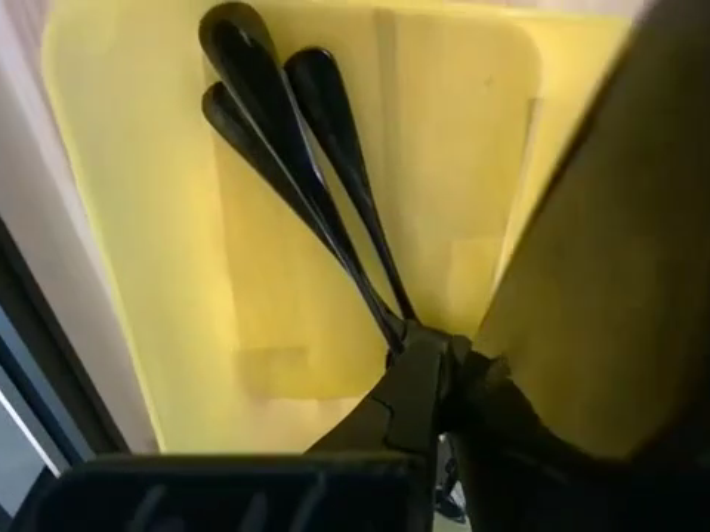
How far is the surface at (27, 42) from me, looking through this camera (mm)? No need to be exact.
149

If I'm looking through this camera, how far away is the surface at (178, 281) (mm)? No need to be exact.
195

Estimate, in the real 3D scene, the distance from the surface at (363, 309) to the surface at (178, 281). Answer in mm. No need to be exact.
74

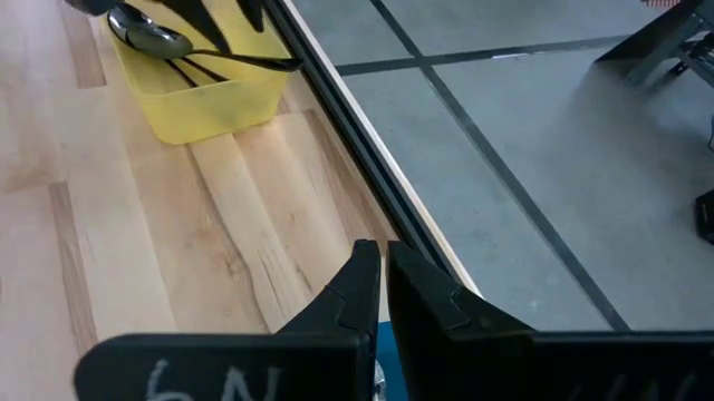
How far is the surface at (592, 322) from me, looking through this camera (mm)? No need to be exact.
1301

If I'm looking through this camera, how far away is the surface at (562, 293) (mm)? No need to be exact.
1335

Estimate, in the real 3D scene, the distance from the surface at (618, 293) to the surface at (592, 322). Answer in mm. No need to be exact.
204

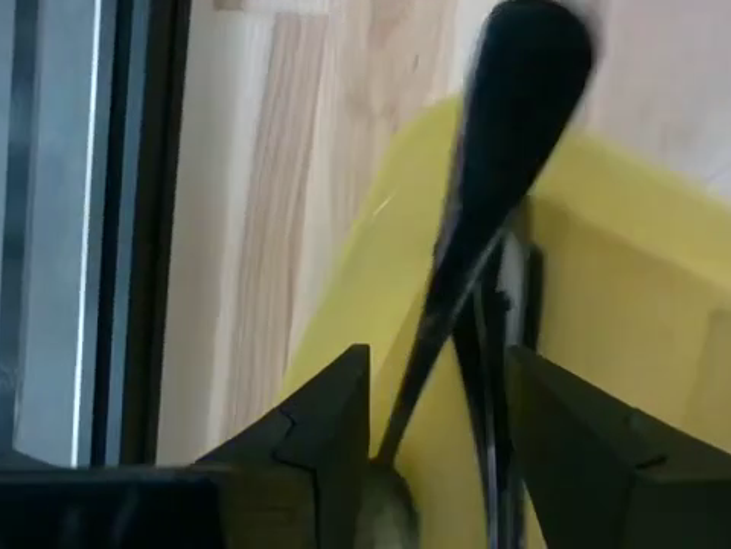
How far is the surface at (549, 237) from me, looking through this camera (mm)? No need to be exact.
150

If I'm looking through this camera, how far away is the surface at (357, 55) (mm)? No need to be exact.
163

Estimate, in the real 3D scene, the distance from the surface at (611, 331) to the surface at (160, 383). Answer in mm. No need to be exact.
166

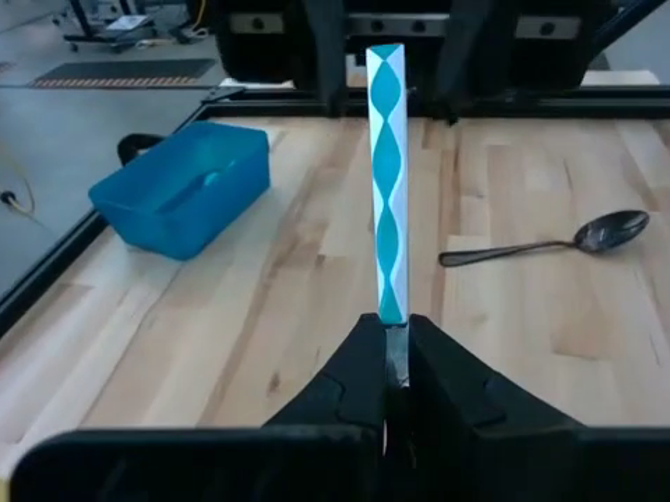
How far is the surface at (545, 282) from me, looking through this camera (mm)? No need to be exact.
408

If I'm looking through this camera, how far away is the surface at (91, 38) (mm)? No need to be exact.
4028

Estimate, in the real 3D scene, the distance from the surface at (143, 67) to the surface at (138, 35). Answer in mm. No need to be exact.
710

